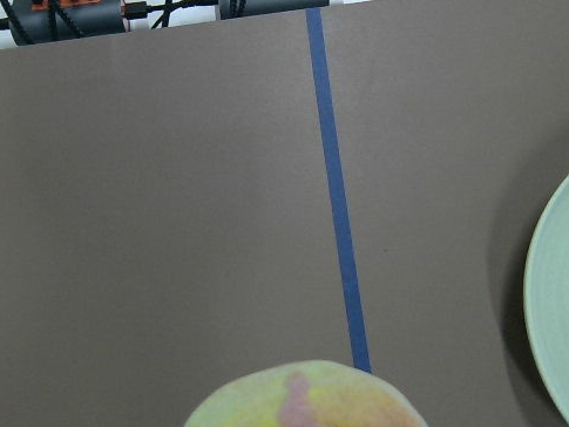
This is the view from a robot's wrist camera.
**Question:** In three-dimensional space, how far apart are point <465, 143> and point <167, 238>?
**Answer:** 20.5 cm

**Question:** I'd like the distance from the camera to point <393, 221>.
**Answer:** 35.1 cm

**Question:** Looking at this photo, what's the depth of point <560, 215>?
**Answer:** 33.8 cm

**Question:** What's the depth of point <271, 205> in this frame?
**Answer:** 35.1 cm

